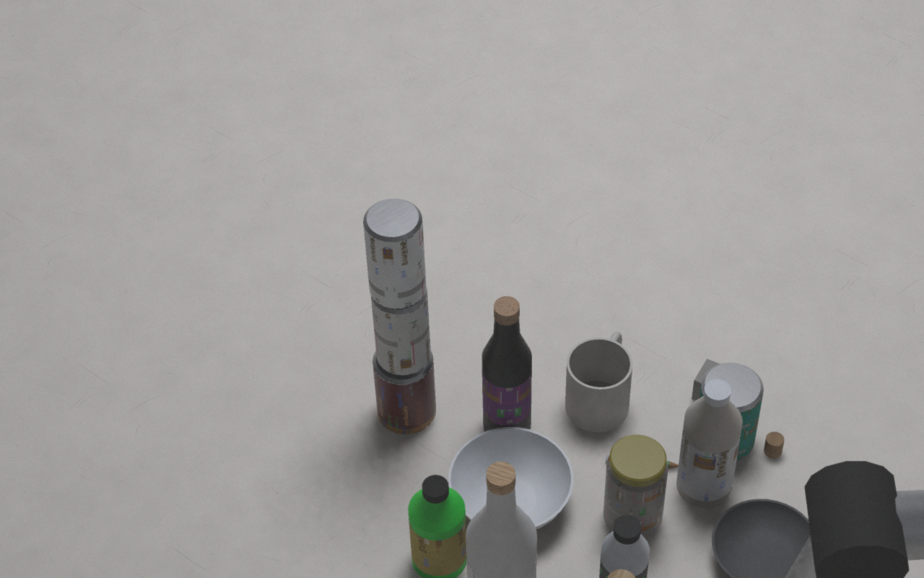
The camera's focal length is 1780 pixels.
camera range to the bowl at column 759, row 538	2.11 metres
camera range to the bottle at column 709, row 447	2.05 metres
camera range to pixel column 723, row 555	2.08 metres
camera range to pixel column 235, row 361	2.30 metres
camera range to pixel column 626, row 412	2.23 metres
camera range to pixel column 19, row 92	2.65 metres
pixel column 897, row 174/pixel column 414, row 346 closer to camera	Pixel column 414, row 346
